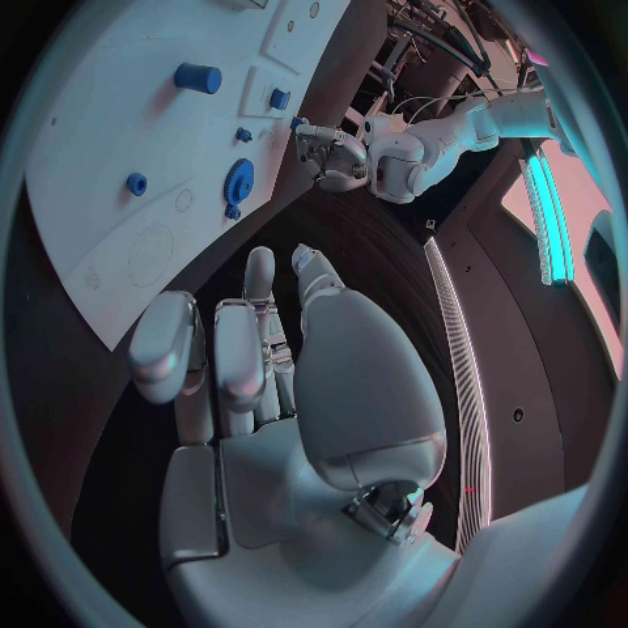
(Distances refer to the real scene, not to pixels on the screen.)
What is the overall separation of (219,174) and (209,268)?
0.558 ft

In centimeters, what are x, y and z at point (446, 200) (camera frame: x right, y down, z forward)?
(227.6, -149.6, 215.5)

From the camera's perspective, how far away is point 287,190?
48.2 centimetres

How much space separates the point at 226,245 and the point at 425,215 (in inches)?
117.93

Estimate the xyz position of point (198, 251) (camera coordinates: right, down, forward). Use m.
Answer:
(-0.172, -0.077, 0.236)

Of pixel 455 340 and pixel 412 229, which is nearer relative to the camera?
pixel 455 340

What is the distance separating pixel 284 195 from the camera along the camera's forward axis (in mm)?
492

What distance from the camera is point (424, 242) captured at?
92.25 inches

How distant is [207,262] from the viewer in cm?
29.3

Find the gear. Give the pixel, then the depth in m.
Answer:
(240, 177), 0.215 m

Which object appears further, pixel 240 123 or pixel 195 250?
pixel 195 250

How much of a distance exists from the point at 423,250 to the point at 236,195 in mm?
2833

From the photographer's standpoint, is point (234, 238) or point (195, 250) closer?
point (195, 250)

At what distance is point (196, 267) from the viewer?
268 millimetres

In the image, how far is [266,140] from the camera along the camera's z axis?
234 mm

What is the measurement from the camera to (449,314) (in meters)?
1.437

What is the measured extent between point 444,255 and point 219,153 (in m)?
2.728

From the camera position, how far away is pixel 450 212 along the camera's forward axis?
2193 mm
